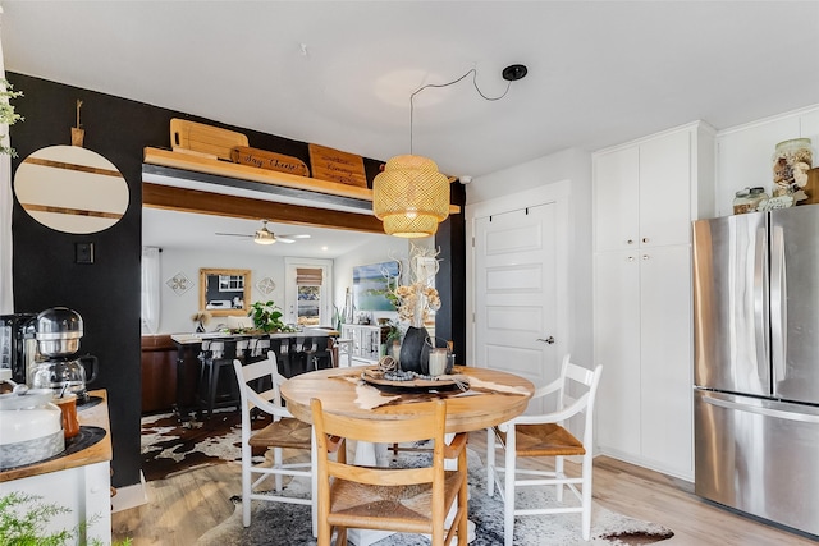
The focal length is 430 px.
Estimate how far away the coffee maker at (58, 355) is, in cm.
165.8
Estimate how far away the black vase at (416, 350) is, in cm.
232.0
